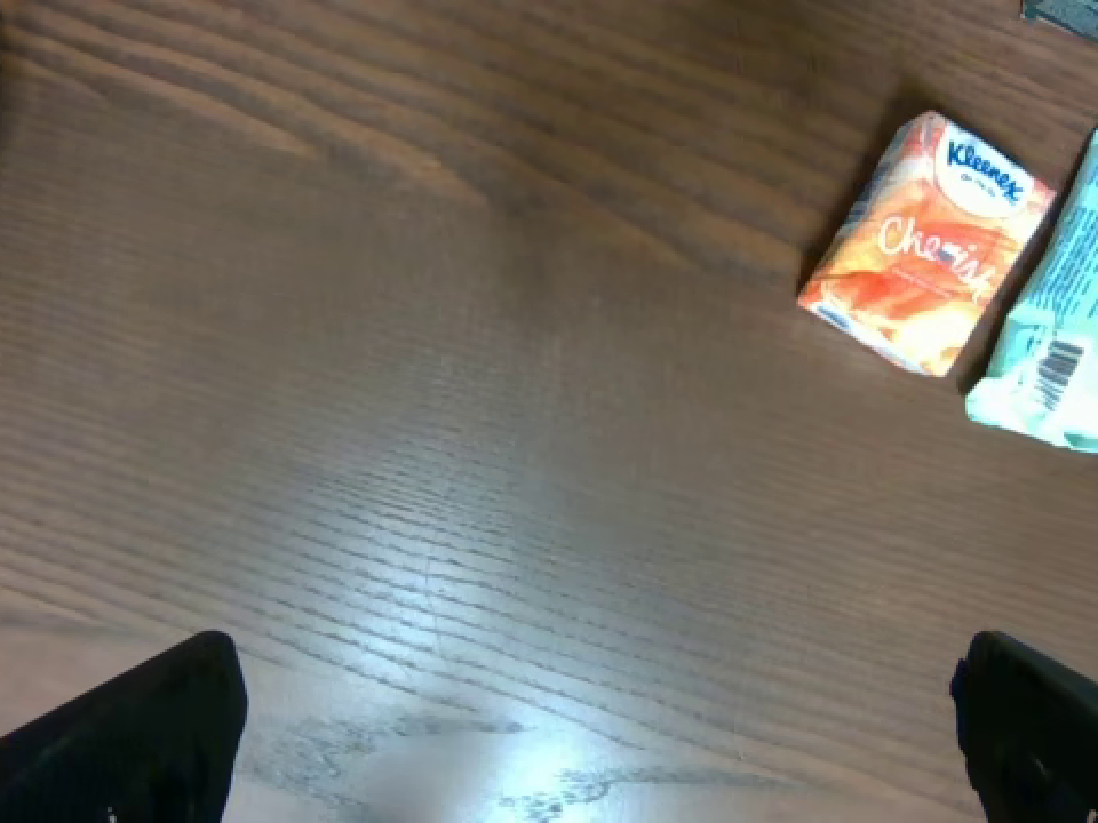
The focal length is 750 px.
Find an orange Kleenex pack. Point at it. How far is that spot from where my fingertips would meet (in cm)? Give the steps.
Where the fingertips would meet: at (586, 676), depth ≈ 9.5 cm
Orange Kleenex pack: at (950, 209), depth ≈ 23.9 cm
Ahead = object depth − fingertip depth = 23.9 − 9.5 = 14.4 cm
Right of the fingertips ≈ 11.6 cm
Down from the fingertips ≈ -10.0 cm
Straight-line distance = √(ahead² + right² + down²) = √(14.4² + 11.6² + (-10.0)²) = 21.0 cm
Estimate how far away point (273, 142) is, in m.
0.256
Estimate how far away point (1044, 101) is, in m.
0.269
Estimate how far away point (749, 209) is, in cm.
26.7
